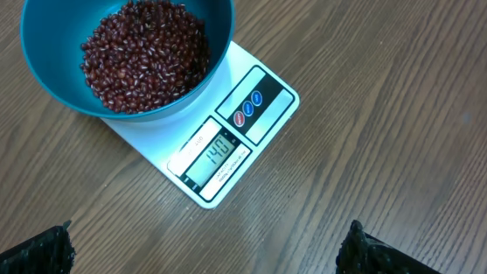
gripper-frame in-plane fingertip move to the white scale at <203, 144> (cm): left by 0.7, down by 5.3
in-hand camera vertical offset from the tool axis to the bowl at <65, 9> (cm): up by 6.8
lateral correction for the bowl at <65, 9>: left
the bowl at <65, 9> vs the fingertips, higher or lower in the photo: higher
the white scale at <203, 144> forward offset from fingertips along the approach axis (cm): 18.0
